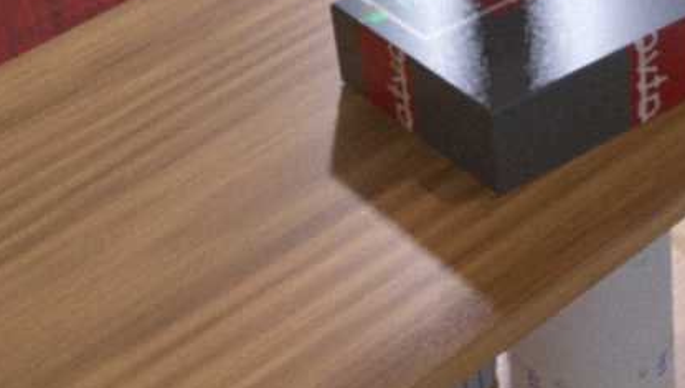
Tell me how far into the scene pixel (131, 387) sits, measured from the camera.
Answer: About 393mm.
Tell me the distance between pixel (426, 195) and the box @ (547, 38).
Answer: About 50mm.
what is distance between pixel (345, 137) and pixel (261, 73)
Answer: About 44mm.
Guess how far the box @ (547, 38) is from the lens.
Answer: About 439mm.
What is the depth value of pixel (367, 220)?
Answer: About 431mm.
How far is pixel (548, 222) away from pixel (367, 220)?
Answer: About 45mm.
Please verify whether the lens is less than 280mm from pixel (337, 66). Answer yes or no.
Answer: No.
